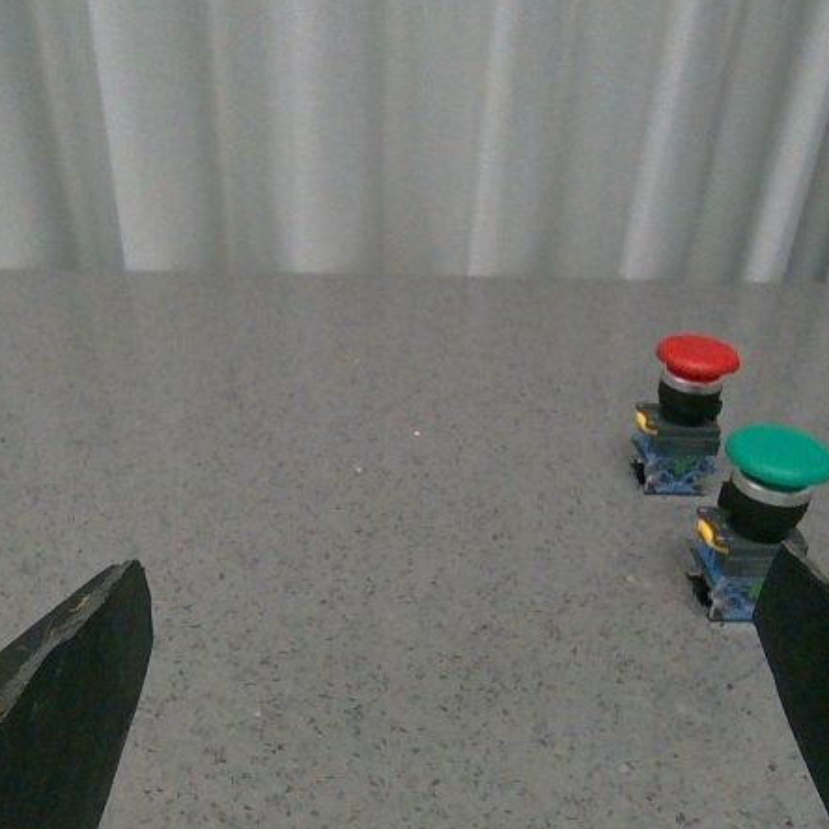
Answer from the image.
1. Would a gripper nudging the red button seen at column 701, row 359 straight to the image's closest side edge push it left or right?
right
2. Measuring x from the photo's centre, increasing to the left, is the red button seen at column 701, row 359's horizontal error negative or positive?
negative
